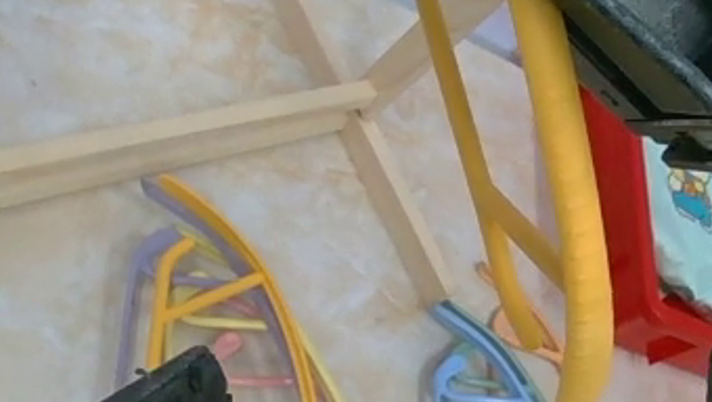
point (x=220, y=32) camera distance (inches) = 23
est. distance point (x=704, y=254) to point (x=375, y=304) (inches) = 13
viewer distance to point (x=499, y=68) (inches) = 29
point (x=455, y=233) depth estimate (inches) = 24
